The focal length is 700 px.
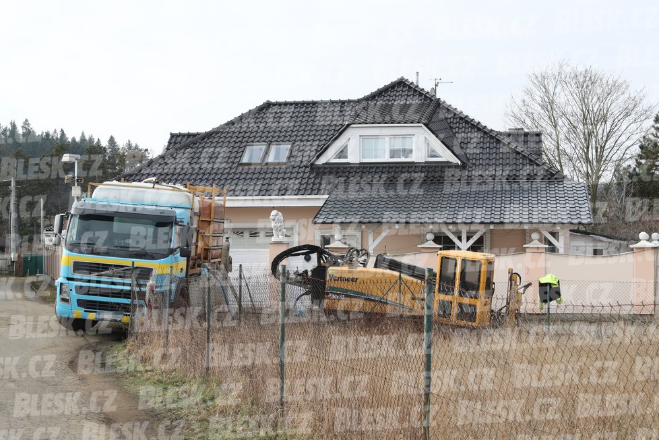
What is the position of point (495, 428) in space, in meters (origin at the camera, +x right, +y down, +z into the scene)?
(1.44, 1.80, 6.07)

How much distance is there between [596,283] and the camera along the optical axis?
1703 cm

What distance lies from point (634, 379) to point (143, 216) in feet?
33.4

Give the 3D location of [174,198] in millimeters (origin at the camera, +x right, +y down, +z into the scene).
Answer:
(-3406, -480, 15383)

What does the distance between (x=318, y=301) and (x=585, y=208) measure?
8.35 meters

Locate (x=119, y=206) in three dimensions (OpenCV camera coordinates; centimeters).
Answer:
(-437, -27, 1462)

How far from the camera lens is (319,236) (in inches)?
847

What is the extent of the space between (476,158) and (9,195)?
178 feet

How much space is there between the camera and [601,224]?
35500mm

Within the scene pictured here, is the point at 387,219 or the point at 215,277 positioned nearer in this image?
the point at 215,277

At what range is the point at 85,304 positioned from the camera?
1430 cm

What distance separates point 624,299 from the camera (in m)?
16.8

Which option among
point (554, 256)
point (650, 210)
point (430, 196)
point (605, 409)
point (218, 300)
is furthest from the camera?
point (650, 210)

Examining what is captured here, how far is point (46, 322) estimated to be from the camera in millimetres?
17594

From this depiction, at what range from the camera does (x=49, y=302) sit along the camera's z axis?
23.8 m

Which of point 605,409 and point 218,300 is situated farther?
point 218,300

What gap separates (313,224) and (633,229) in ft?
64.7

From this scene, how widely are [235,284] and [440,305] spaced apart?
7.05 metres

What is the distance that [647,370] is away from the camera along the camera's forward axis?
8.16m

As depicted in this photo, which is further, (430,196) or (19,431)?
(430,196)

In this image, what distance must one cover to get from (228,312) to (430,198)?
9.54 metres

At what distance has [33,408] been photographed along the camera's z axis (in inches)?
337

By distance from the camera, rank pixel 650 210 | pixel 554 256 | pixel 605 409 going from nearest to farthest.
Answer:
1. pixel 605 409
2. pixel 554 256
3. pixel 650 210
